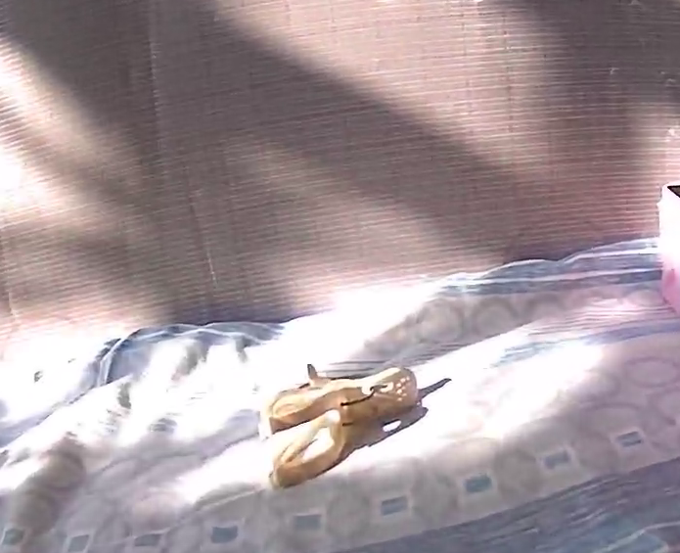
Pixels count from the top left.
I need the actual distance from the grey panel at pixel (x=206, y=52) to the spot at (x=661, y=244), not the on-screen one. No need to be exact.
30 centimetres
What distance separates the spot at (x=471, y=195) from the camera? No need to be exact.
45 centimetres
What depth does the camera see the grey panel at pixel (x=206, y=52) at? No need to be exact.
42 centimetres
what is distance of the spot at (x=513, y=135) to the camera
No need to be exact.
44 centimetres
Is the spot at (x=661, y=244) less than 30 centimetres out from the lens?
No
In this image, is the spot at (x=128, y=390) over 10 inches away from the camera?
Yes
